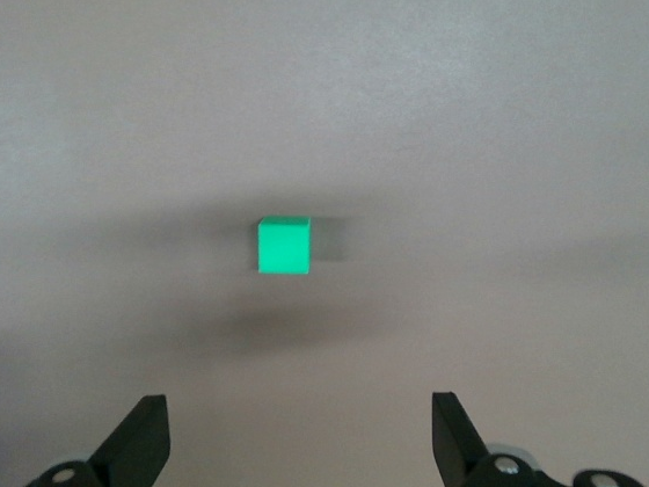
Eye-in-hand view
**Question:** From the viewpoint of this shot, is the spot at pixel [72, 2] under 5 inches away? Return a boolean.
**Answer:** false

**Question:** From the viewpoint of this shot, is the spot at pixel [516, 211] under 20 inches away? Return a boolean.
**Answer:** true

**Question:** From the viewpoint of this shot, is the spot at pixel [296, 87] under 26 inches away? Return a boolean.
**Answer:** true

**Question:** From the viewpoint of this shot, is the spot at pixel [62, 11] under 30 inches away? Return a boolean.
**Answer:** true

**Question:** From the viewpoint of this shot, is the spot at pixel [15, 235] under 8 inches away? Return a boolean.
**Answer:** false

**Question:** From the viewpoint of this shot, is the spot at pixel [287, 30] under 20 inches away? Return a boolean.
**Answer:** true

